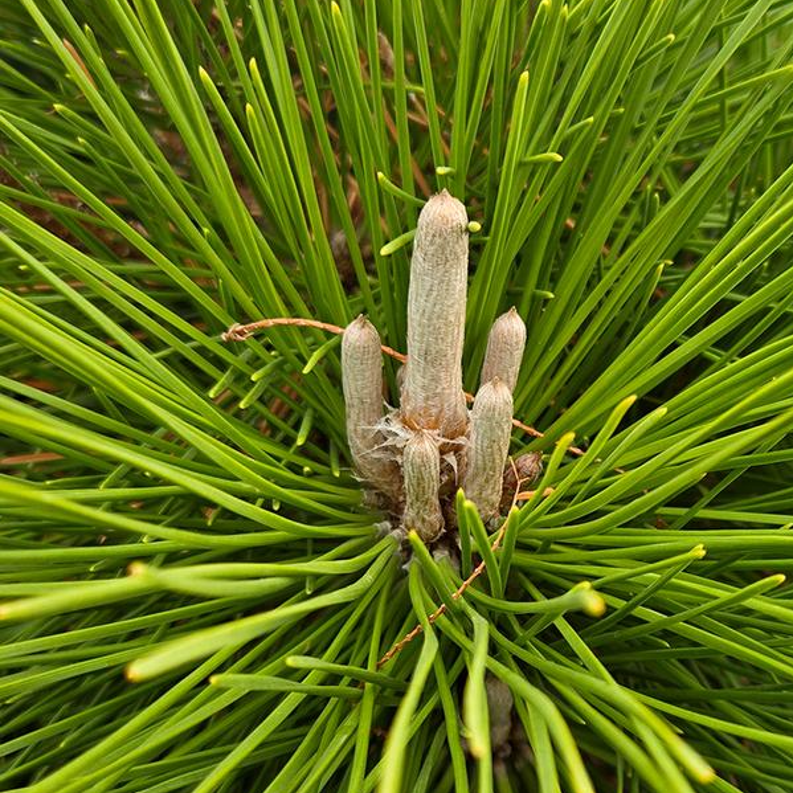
To grasp the small bud at base located at (505, 350), the gripper must open about 7 millimetres.
Seen from the camera, the dried twig located at (334, 330) lies at a depth of 234 millimetres.
In the real world, the longest dimension of the dried twig located at (334, 330) is about 67 millimetres.
